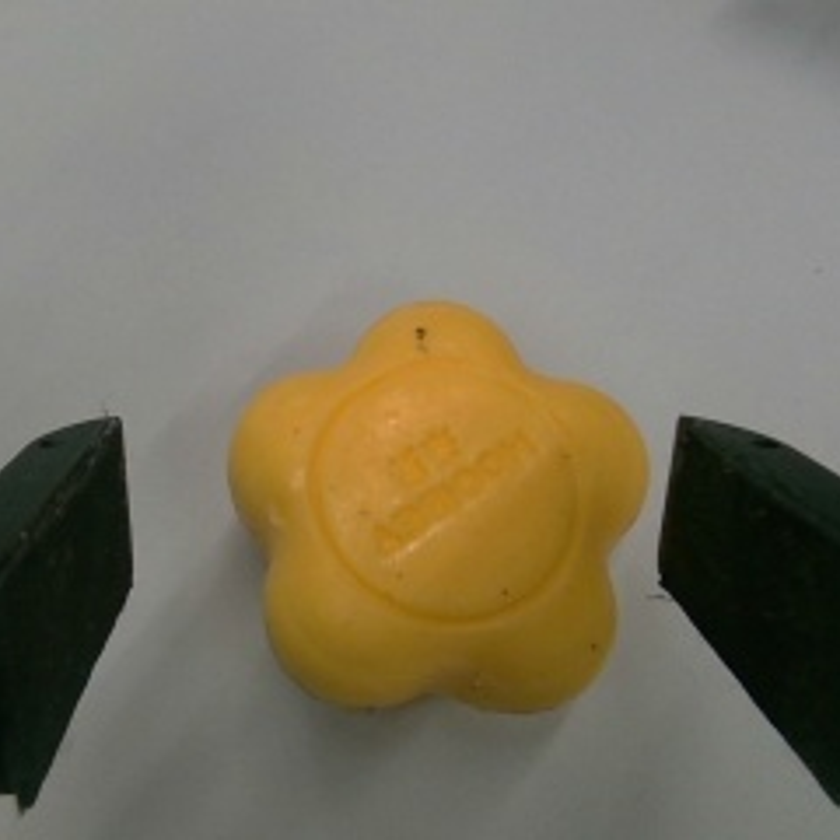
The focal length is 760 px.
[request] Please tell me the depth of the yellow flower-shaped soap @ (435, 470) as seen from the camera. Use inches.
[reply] 4.3 in.
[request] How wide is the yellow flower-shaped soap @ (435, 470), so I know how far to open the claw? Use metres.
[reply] 0.058 m.
